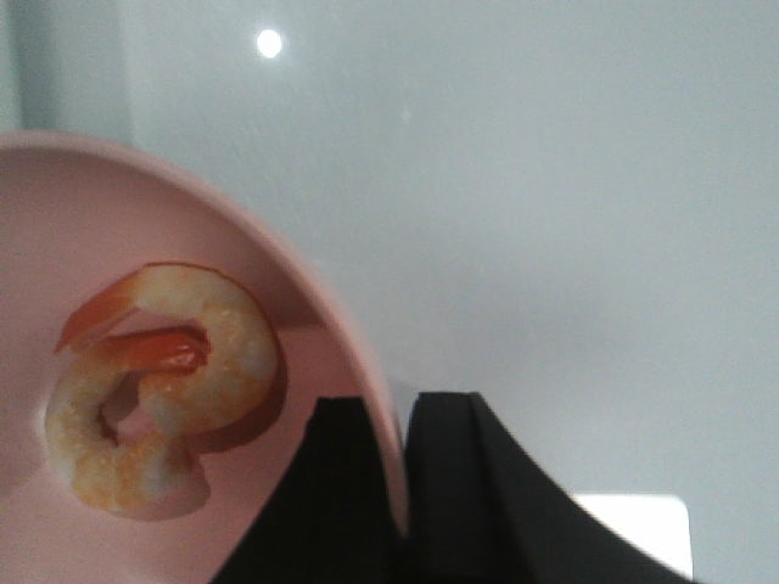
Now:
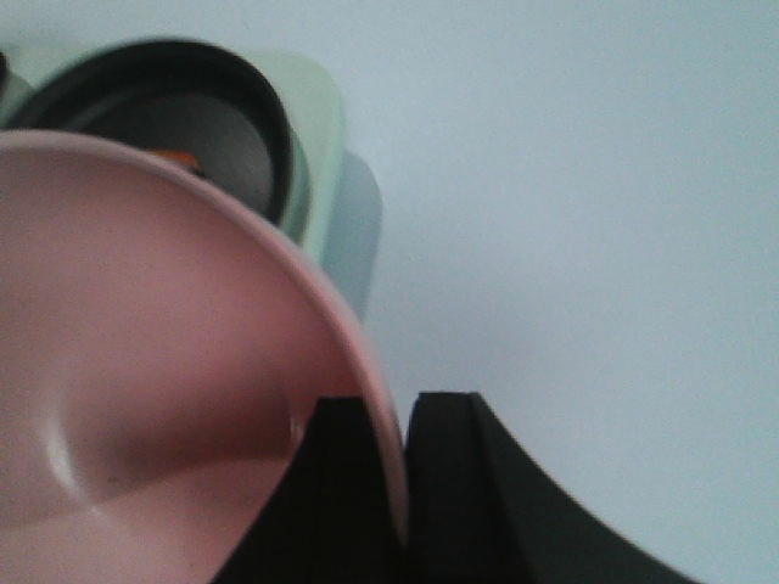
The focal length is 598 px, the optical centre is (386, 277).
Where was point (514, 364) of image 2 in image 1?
[340, 153]
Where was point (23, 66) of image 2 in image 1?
out of view
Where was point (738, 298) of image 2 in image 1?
out of view
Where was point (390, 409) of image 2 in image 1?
moved
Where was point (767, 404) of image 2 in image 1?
[703, 114]
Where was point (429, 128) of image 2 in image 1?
out of view
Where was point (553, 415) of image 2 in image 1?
[406, 211]
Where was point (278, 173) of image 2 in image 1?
out of view
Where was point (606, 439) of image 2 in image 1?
[484, 225]
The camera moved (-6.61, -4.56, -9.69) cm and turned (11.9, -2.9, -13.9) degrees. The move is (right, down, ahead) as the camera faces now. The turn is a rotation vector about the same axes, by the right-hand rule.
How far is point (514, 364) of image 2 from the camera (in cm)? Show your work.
In image 1: (340, 153)
Lens distortion: small
Without the rotation = (340, 153) rotated by (-11.9, 2.9, 13.9) degrees = (386, 274)
Disparity in x = 386 - 514 = -128 px
Pixels from centre = 386 - 386 = 0 px
Depth = (focal length * move right - pixels from centre * move ahead) / disparity = (598 * (-6.61) - 0 * (-9.69)) / (-128) = (-3952.78 - 0) / (-128) = -3952.78 / (-128) = 30.9 cm
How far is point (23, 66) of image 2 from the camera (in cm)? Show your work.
In image 1: out of view, so can't triangulate
Depth by eye: about 35.3 cm
